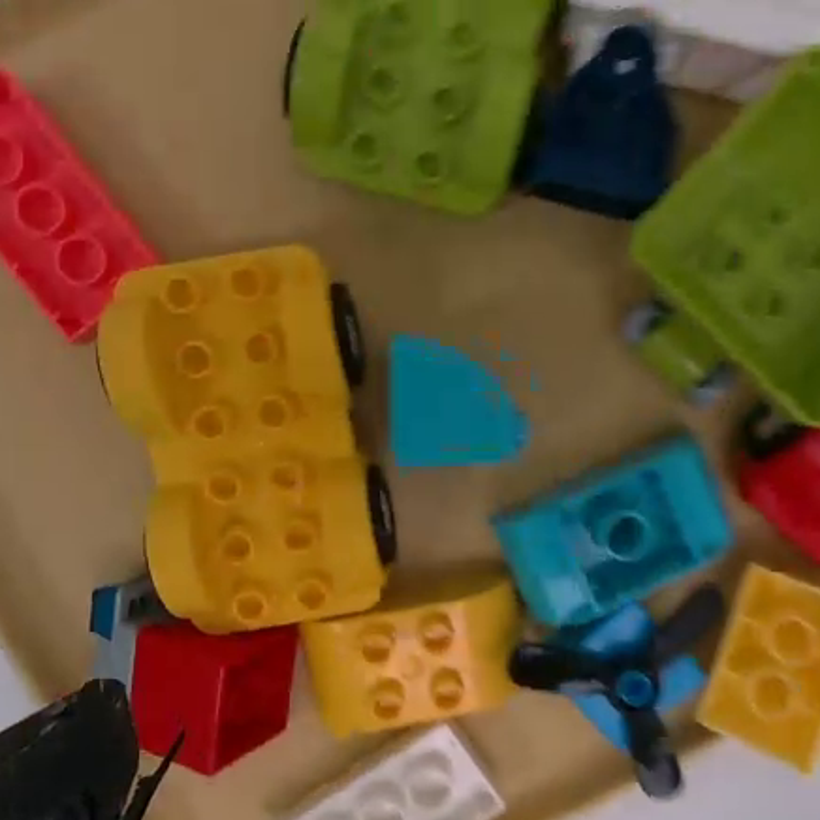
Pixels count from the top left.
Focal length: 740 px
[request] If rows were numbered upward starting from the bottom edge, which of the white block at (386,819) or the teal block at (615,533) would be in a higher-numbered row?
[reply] The teal block
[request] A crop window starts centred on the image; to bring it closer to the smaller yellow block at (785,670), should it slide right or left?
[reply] Right
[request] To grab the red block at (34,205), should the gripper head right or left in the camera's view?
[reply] Left
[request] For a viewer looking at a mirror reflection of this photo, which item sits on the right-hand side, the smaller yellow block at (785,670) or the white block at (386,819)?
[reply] The white block
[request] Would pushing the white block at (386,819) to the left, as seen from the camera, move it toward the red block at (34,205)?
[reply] Yes
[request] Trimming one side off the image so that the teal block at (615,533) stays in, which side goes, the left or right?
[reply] Left
